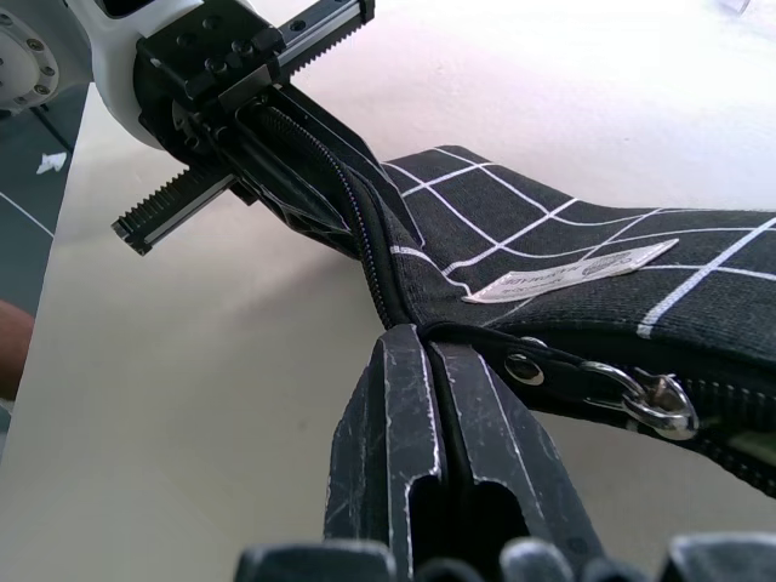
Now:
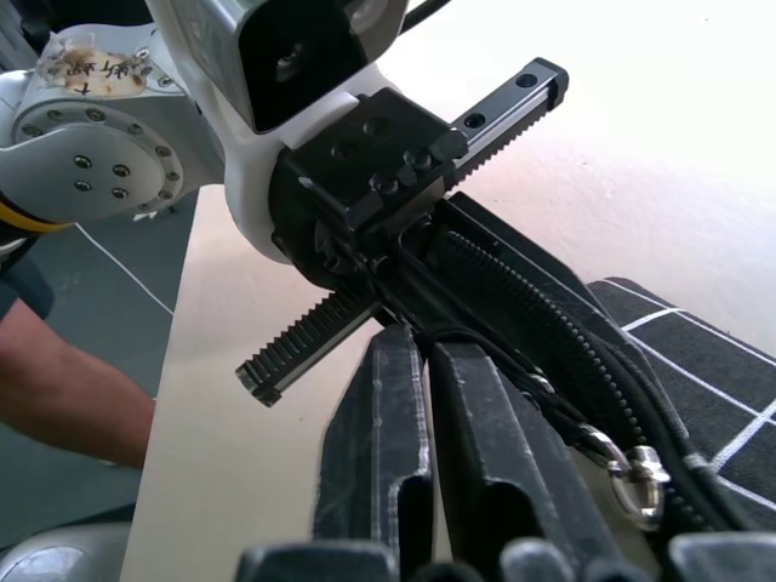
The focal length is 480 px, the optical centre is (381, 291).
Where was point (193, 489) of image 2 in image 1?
[79, 342]
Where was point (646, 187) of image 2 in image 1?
[486, 86]
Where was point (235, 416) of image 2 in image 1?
[119, 284]
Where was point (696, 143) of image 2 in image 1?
[531, 51]
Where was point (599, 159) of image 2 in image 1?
[452, 65]
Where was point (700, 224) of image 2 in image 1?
[522, 113]
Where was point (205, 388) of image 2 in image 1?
[91, 265]
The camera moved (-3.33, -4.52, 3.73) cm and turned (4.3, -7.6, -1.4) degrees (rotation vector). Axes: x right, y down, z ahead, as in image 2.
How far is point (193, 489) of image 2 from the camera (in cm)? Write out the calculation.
Same point in image 1: (79, 342)
Lens distortion: small
Without the rotation = (79, 342) rotated by (-4.3, 7.6, 1.4) degrees = (158, 368)
Shift in y = 368 - 489 = -121 px
Pixels from centre = 368 - 291 = 77 px
Depth = (focal length * move down - pixels from centre * move ahead) / shift = (480 * (-4.52) - 77 * 3.73) / (-121) = (-2169.6 - 287.21) / (-121) = -2456.81 / (-121) = 20.3 cm
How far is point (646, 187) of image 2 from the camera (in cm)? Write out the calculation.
Same point in image 1: (486, 86)
Lens distortion: small
Without the rotation = (486, 86) rotated by (-4.3, 7.6, 1.4) degrees = (556, 124)
Shift in x = 556 - 646 = -90 px
Pixels from centre = 556 - 381 = 175 px
Depth = (focal length * move right - pixels from centre * move ahead) / shift = (480 * (-3.33) - 175 * 3.73) / (-90) = (-1598.4 - 652.75) / (-90) = -2251.15 / (-90) = 25.0 cm
